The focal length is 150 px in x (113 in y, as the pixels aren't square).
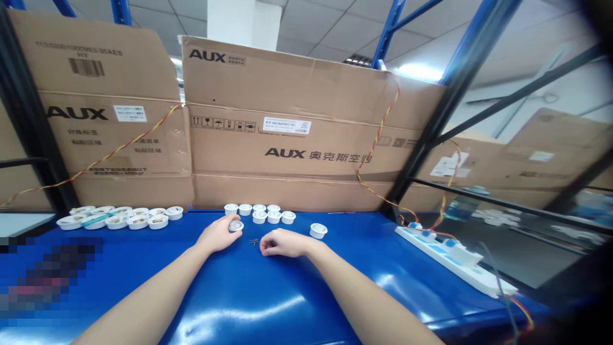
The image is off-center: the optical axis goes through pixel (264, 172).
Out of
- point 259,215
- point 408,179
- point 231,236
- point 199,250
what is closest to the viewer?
point 199,250

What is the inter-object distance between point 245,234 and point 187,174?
0.305 m

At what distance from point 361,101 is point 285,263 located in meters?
0.611

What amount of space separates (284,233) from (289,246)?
3.8cm

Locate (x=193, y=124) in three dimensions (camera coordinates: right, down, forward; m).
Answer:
(-0.205, -0.183, 0.435)

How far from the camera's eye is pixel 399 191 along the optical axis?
621mm

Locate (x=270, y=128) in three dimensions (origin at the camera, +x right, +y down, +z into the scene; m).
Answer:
(0.019, -0.178, 0.455)

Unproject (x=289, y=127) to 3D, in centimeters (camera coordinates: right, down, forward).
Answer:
(7.5, -18.1, 45.8)

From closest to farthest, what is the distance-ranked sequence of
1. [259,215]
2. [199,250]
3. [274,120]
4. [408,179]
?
[199,250] < [274,120] < [259,215] < [408,179]

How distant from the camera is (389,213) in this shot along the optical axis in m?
0.644

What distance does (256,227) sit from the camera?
1.621ft

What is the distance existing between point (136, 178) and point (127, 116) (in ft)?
0.752

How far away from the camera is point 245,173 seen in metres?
0.532

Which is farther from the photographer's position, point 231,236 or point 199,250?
point 231,236

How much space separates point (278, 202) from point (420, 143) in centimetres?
59.0

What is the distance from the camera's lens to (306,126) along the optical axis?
46.1cm

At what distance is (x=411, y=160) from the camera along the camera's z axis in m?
0.576

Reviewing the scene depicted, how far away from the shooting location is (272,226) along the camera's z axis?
0.517 m

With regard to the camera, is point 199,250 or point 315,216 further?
point 315,216

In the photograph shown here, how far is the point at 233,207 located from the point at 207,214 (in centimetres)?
10.7

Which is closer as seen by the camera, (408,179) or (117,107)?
(117,107)

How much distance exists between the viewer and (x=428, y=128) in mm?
530

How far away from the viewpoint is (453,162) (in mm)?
620
